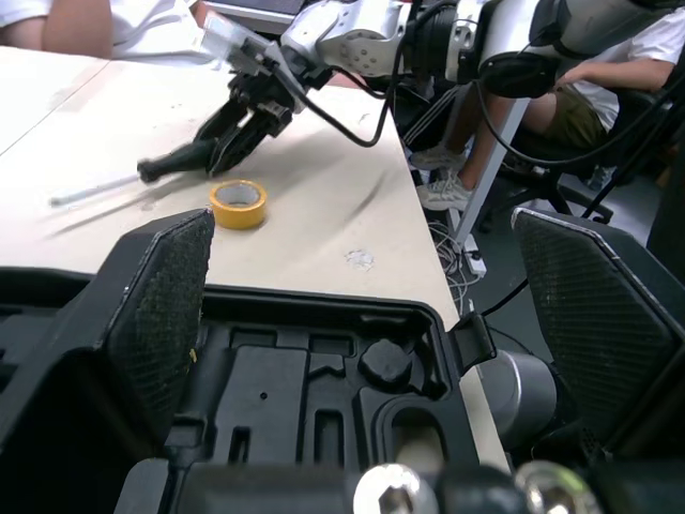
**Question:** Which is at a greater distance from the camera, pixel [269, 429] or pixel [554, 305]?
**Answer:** pixel [269, 429]

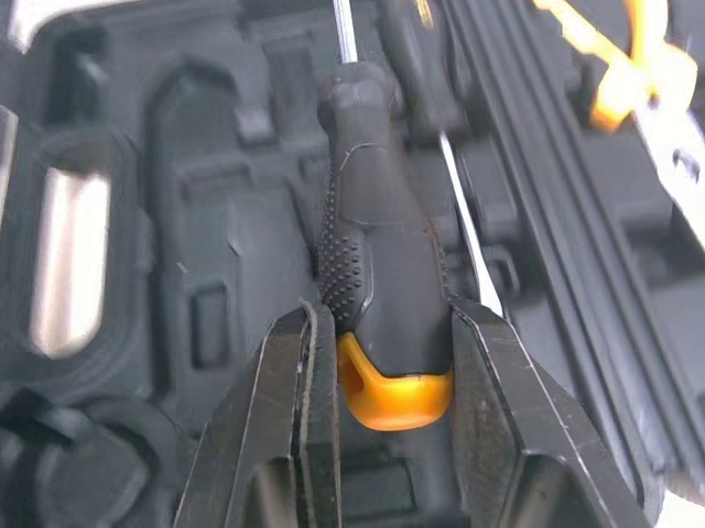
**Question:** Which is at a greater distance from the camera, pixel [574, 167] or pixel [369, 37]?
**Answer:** pixel [369, 37]

